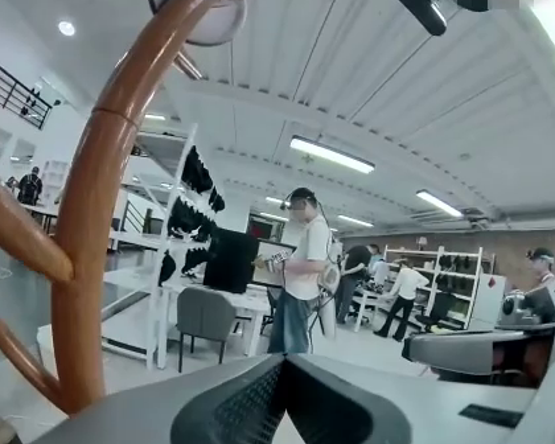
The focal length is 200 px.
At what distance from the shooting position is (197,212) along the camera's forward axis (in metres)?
2.016

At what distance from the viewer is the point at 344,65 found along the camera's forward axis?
1.574 meters

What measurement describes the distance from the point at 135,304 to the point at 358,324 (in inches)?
137.14

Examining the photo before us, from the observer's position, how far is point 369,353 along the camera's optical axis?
2275mm

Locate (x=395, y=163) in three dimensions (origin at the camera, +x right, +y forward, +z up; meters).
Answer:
(1.594, 2.439, 0.839)

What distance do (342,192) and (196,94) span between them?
11.008 ft

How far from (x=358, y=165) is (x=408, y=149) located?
0.792 metres

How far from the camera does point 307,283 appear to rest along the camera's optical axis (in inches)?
55.68

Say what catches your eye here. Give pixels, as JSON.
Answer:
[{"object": "rack", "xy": [97, 214]}]

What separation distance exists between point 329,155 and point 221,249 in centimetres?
187.4

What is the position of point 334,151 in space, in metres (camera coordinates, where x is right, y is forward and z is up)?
(0.726, 2.457, 0.921)

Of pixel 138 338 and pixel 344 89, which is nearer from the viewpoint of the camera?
pixel 138 338

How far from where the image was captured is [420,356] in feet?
0.387

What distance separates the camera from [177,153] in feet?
5.982

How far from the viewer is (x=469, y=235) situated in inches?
129.07

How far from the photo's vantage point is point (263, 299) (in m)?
1.527

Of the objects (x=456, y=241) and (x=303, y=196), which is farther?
(x=456, y=241)

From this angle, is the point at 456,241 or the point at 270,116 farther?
the point at 456,241
